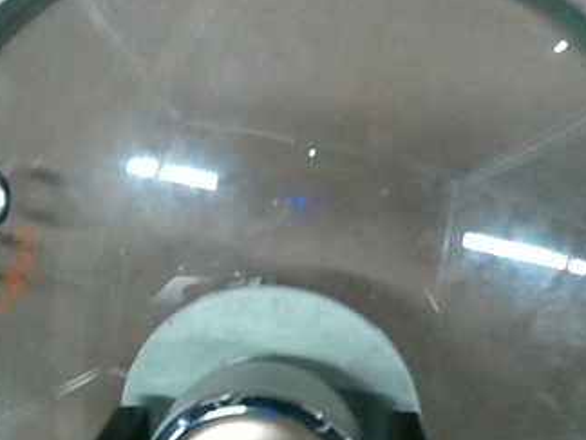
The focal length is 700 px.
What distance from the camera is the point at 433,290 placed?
0.19m

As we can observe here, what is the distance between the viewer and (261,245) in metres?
0.19

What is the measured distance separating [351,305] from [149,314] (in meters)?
0.06

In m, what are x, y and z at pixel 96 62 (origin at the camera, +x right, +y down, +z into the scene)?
(-0.052, -0.042, 0.185)

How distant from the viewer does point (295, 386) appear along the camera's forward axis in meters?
0.14

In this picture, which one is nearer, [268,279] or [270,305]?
[270,305]

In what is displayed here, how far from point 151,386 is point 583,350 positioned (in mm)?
119

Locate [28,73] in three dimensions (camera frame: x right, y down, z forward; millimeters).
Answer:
(-70, -39, 187)

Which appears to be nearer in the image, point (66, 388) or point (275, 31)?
point (275, 31)

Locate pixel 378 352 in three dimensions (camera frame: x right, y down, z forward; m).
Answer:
(0.019, 0.029, 0.157)

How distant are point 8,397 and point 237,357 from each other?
90mm

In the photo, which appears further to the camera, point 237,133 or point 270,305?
point 237,133

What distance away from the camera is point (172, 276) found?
0.20m

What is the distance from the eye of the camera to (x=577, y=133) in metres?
0.18

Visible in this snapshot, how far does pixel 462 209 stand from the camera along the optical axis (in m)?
0.19

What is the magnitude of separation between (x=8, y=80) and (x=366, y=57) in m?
0.10

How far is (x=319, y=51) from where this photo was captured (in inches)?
7.14

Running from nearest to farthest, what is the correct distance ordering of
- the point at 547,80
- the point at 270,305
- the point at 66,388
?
the point at 270,305, the point at 547,80, the point at 66,388

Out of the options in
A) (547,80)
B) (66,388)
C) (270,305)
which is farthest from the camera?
(66,388)

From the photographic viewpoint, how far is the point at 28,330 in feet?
0.67

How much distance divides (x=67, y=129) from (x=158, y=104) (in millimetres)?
26

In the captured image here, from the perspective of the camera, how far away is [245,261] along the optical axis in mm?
195
